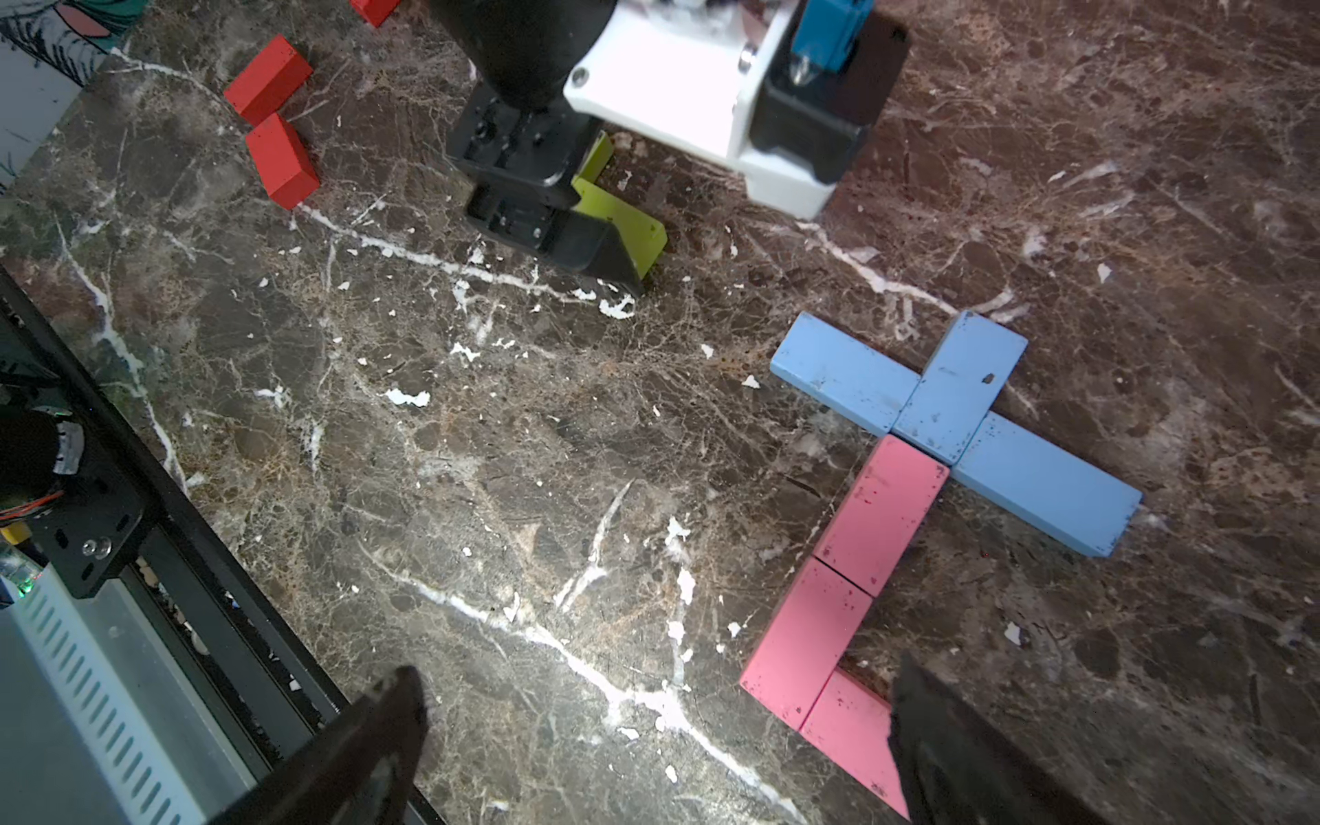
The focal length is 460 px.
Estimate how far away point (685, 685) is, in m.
0.216
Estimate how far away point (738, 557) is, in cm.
22.2
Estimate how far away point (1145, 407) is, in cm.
19.8
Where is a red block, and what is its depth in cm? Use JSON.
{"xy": [277, 70], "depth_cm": 33.9}
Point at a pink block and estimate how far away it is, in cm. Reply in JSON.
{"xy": [868, 534], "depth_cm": 19.8}
